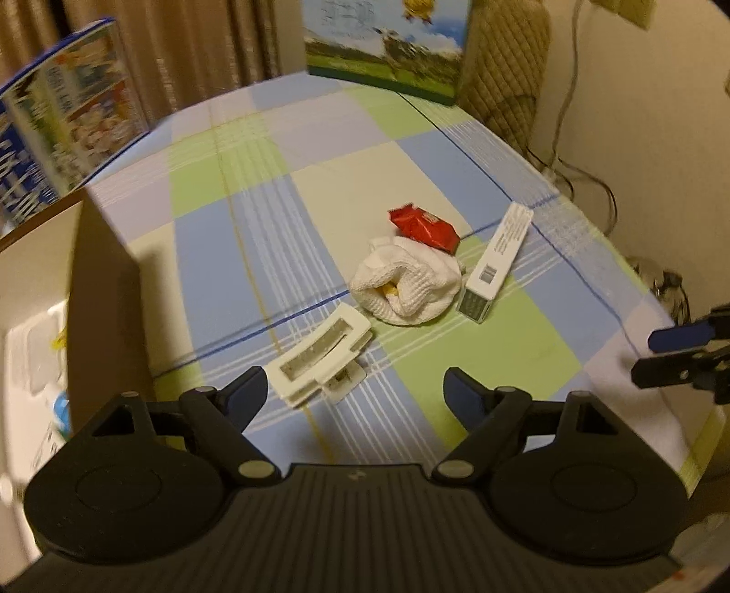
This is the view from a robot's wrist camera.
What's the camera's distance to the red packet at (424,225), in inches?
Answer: Approximately 12 inches.
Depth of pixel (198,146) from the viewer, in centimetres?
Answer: I'd estimate 41 centimetres.
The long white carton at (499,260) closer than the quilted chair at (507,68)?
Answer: yes
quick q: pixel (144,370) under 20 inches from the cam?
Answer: yes
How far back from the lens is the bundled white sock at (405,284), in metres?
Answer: It's 0.25 metres away.
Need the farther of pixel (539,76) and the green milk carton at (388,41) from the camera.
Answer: Pixel (539,76) is further.
